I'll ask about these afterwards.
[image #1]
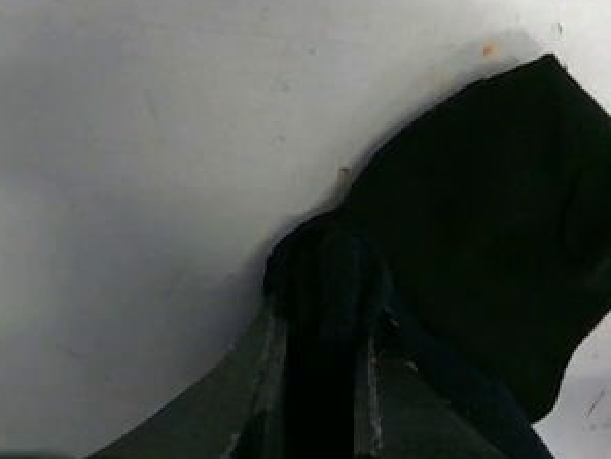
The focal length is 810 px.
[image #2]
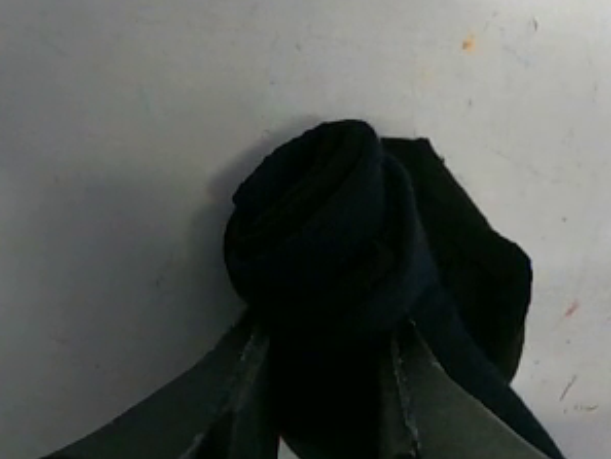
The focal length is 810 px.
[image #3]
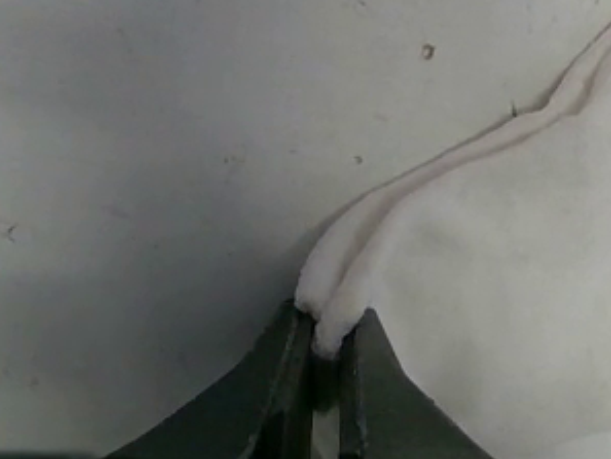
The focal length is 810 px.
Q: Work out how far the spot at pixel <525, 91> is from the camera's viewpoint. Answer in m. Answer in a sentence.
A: The camera is separated from the spot at pixel <525, 91> by 0.157 m.
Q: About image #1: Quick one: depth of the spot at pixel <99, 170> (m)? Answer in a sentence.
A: The distance between the lens and the spot at pixel <99, 170> is 0.134 m.
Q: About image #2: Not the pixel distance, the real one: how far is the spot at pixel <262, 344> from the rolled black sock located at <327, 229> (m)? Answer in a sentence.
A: The rolled black sock located at <327, 229> lies at a distance from the spot at pixel <262, 344> of about 0.022 m.
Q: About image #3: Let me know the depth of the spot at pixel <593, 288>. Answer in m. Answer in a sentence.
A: The spot at pixel <593, 288> is at a depth of 0.184 m.
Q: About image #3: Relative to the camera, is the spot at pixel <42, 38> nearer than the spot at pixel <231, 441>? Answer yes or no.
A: no
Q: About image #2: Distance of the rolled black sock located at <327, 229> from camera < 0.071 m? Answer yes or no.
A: no
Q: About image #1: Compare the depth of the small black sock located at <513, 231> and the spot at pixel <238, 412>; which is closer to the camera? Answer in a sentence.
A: Between the spot at pixel <238, 412> and the small black sock located at <513, 231>, the nearer to the camera turns out to be the spot at pixel <238, 412>.
